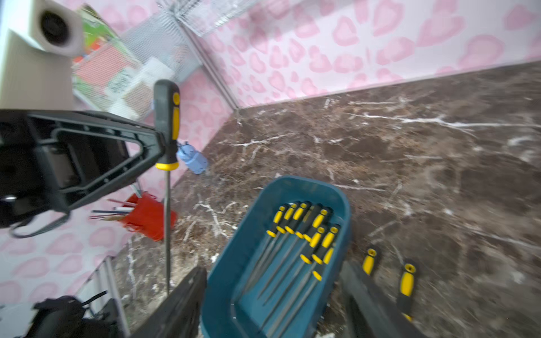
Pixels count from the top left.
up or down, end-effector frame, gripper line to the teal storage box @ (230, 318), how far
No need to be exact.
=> down by 24 cm
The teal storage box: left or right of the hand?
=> left
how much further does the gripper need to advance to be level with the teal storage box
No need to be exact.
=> 10 cm
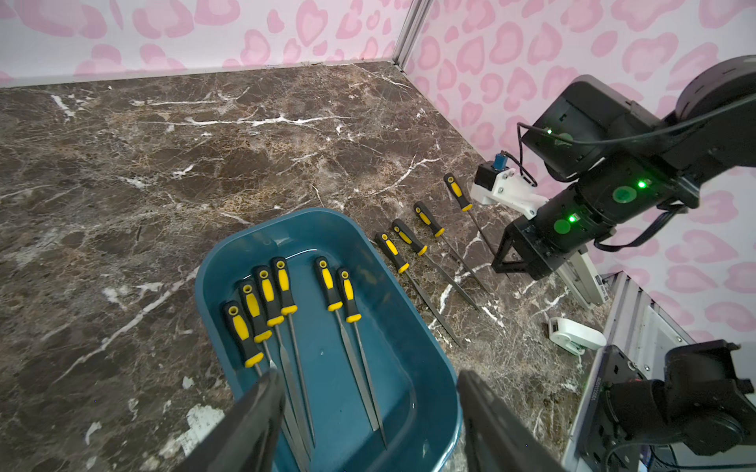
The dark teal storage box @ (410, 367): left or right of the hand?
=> right
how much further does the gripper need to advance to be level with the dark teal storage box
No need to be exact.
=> 13 cm
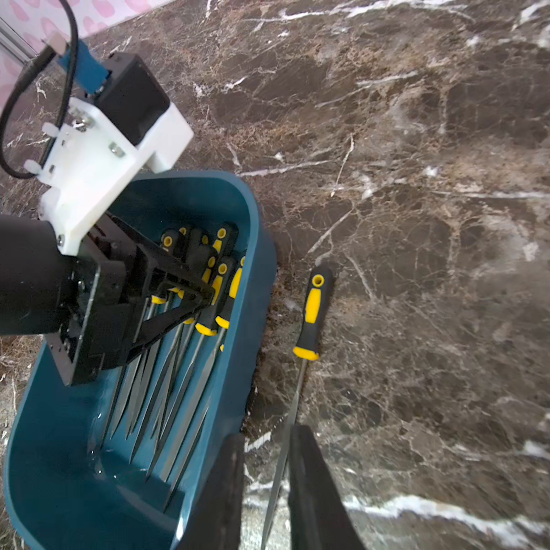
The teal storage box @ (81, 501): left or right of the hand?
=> left
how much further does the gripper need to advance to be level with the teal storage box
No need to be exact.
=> 7 cm
